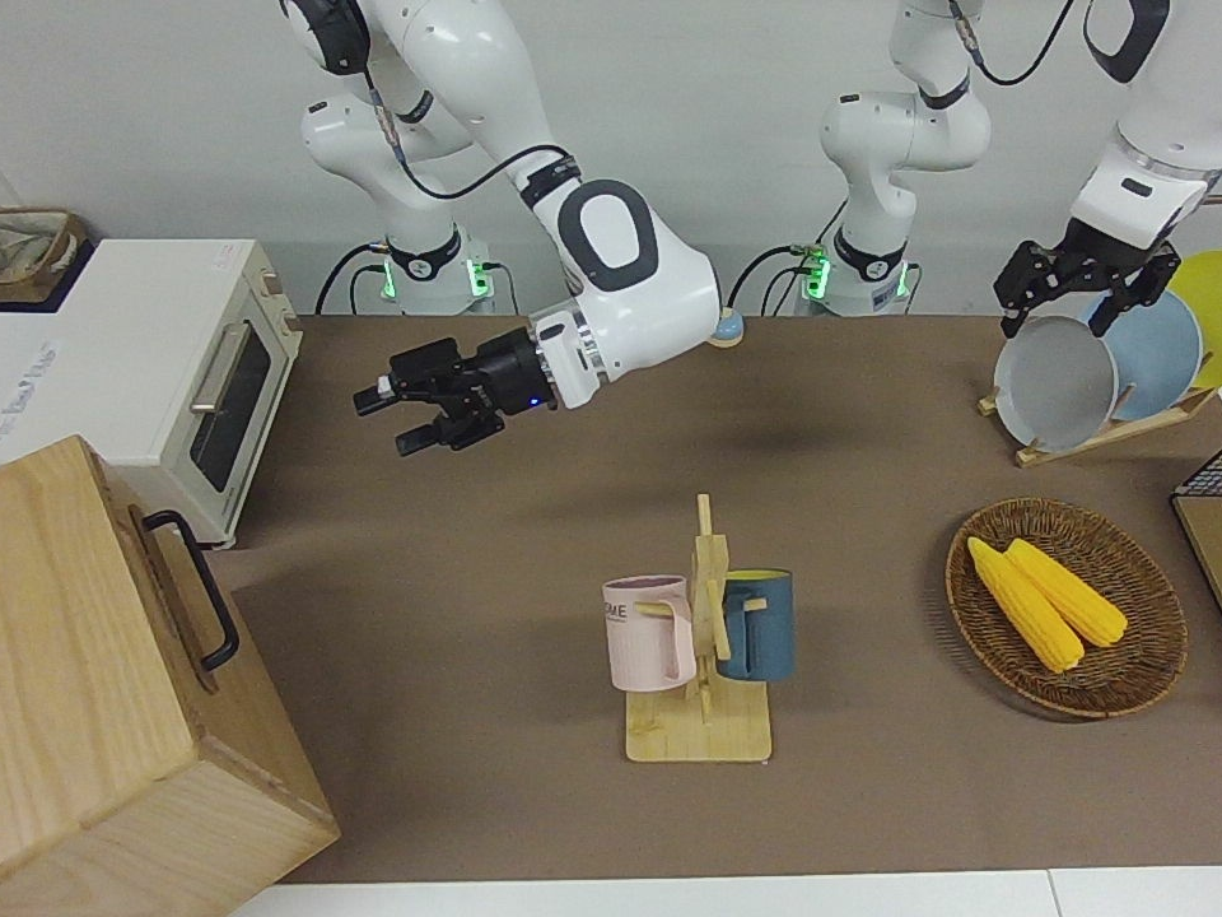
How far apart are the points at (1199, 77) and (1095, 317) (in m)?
0.280
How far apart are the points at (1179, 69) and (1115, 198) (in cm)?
9.0
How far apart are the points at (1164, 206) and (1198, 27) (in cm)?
11.9
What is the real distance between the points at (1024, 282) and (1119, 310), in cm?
12.2
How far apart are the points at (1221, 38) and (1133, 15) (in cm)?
7.8
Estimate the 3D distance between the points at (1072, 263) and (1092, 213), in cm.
10.3
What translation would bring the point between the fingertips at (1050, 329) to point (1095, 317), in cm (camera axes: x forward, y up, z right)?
-0.4, 1.1, 4.3
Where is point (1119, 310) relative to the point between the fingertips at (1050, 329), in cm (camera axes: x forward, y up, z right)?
-3.1, 1.3, 5.1
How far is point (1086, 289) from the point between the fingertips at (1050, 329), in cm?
6.6
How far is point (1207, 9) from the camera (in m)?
0.525
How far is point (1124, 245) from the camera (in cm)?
65.4
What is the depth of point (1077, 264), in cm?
70.1
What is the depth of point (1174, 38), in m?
0.551
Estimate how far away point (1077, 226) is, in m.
0.679
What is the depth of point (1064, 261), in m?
0.699
